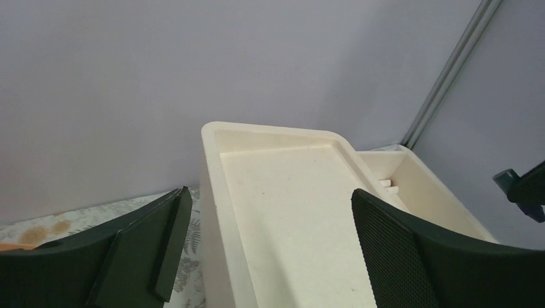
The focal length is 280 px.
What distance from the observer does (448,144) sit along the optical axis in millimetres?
726

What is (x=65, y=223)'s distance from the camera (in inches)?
19.74

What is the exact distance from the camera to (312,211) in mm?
283

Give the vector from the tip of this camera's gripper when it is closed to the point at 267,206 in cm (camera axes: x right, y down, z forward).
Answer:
(-0.4, 3.1, 12.8)

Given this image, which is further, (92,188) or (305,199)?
(92,188)

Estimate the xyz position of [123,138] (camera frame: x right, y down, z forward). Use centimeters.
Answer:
(-25.6, -3.1, 46.6)

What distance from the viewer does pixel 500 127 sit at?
2.001 feet

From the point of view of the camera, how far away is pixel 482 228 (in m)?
0.335

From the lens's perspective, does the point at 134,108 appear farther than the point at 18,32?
Yes

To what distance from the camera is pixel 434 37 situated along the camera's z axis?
1.950 ft

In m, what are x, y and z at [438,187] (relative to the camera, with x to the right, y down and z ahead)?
(0.230, 0.043, 0.382)

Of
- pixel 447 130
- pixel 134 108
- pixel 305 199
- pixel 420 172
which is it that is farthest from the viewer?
pixel 447 130

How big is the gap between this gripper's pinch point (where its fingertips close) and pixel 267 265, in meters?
0.108

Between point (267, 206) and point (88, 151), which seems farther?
point (88, 151)

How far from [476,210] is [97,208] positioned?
872mm

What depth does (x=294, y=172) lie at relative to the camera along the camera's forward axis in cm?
32.2

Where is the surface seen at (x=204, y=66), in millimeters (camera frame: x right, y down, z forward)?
(-111, -144, 438)

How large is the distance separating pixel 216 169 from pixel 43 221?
1.488 feet

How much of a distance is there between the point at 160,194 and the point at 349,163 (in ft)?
1.332

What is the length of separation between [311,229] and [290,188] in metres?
0.054

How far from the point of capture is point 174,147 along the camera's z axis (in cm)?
52.1

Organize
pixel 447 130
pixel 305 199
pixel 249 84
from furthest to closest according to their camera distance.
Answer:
pixel 447 130
pixel 249 84
pixel 305 199

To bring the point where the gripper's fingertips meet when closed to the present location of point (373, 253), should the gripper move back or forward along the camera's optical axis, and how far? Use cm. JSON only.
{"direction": "back", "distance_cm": 3.3}

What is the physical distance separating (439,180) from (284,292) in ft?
0.968

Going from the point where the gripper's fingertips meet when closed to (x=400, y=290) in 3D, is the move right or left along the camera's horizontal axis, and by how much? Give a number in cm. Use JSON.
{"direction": "right", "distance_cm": 4.4}

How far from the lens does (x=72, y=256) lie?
0.063 metres

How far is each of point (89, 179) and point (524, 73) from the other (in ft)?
2.844
